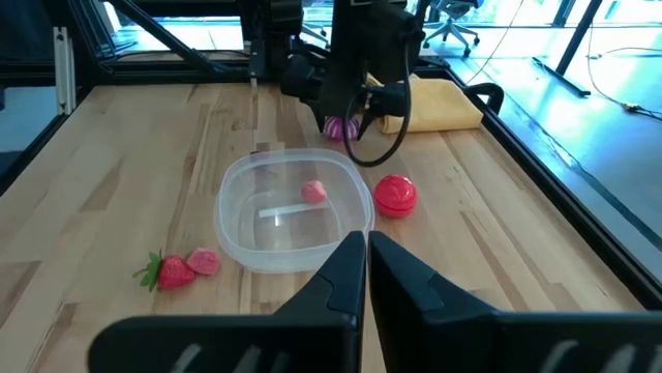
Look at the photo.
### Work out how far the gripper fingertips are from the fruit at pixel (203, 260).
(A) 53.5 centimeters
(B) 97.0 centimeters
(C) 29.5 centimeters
(C) 29.5 centimeters

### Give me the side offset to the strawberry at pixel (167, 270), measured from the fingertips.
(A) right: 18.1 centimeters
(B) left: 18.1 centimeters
(B) left: 18.1 centimeters

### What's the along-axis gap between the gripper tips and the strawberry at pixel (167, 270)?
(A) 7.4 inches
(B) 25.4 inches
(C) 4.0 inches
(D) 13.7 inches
(A) 7.4 inches

